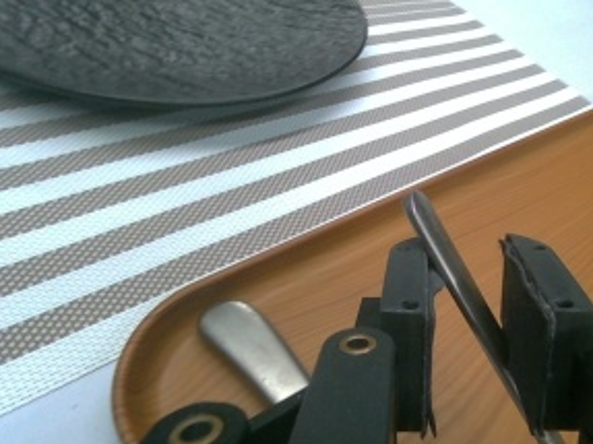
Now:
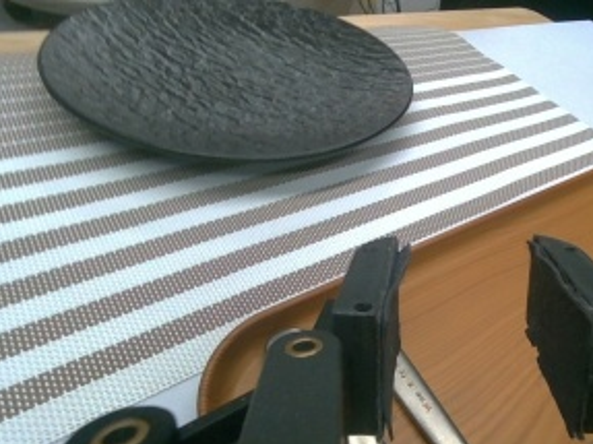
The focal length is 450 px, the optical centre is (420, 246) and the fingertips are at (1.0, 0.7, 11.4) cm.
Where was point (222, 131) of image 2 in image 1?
[140, 71]
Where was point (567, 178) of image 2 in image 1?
[534, 132]
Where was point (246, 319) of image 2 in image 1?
[175, 292]
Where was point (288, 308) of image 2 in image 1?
[226, 278]
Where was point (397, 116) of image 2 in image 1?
[350, 59]
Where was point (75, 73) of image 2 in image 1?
out of view
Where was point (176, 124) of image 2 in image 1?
[80, 61]
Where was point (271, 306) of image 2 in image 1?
[206, 276]
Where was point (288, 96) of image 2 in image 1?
[222, 33]
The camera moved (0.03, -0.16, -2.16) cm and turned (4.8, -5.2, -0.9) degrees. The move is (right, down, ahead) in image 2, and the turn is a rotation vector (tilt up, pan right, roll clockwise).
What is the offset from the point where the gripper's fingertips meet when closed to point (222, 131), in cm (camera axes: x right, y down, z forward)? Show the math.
Same point in image 1: (140, 71)
Lens distortion: small
With the camera's turn undone = (140, 71) rotated by (-4.8, 5.2, 0.9) degrees = (203, 117)
Disparity in x = 203 - 222 = -19 px
Pixels from centre = 203 - 420 = -217 px
Depth = (focal length · move right - pixels from centre · move ahead) / disparity = (450 · 0.03 - (-217) · (-2.16)) / (-19) = (13.5 - 468.72) / (-19) = -455.22 / (-19) = 24.0 cm
Right of the camera ≈ -10.7 cm
Down from the camera ≈ -6.2 cm
From the fingertips = (right, down, depth) - fingertips = (-10.7, -6.2, 24.0) - (1.0, 0.7, 11.4) = (-11.7, -6.9, 12.6) cm
Between the fingers? no
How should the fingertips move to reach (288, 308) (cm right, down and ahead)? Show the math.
Same point in image 1: (226, 278)
Lens distortion: small
With the camera's turn undone = (226, 278) rotated by (-4.8, 5.2, 0.9) degrees = (270, 312)
Disparity in x = 270 - 288 = -18 px
Pixels from centre = 270 - 420 = -150 px
Depth = (focal length · move right - pixels from centre · move ahead) / disparity = (450 · 0.03 - (-150) · (-2.16)) / (-18) = (13.5 - 324) / (-18) = -310.5 / (-18) = 17.2 cm
Right of the camera = (x - centre x) · depth / focal length = (288 - 420) · 17.2 / 450 = -5.0 cm
Down from the camera = (y - centre y) · depth / focal length = (308 - 246) · 17.2 / 450 = 2.4 cm
From the fingertips = (right, down, depth) - fingertips = (-5.0, 2.4, 17.2) - (1.0, 0.7, 11.4) = (-6.0, 1.7, 5.8) cm
Between the fingers? no
